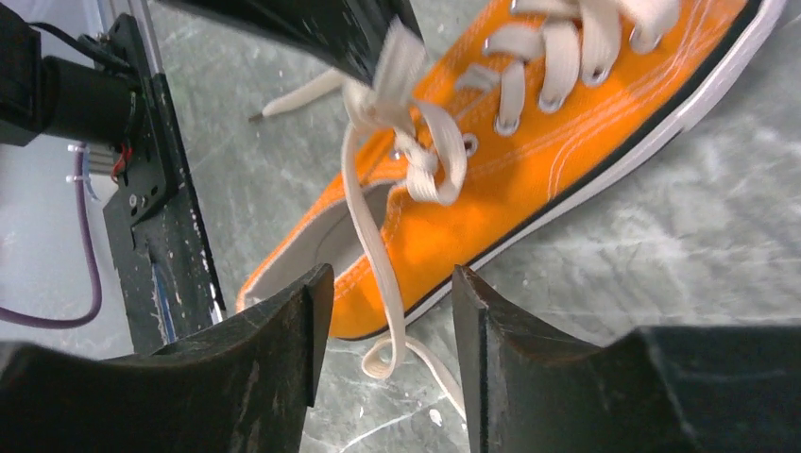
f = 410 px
Does the small white scrap located at x=434, y=414 fail to be nearer the lens than the shoe located at x=571, y=80?
=> yes
Relative to the shoe located at x=571, y=80, does the gripper go toward or away from it when sliding slightly left in the camera's view?
=> away from
Seen from behind a backlit sign showing this photo, does the shoe located at x=571, y=80 appear to the left or right of the small white scrap located at x=434, y=414?
=> left
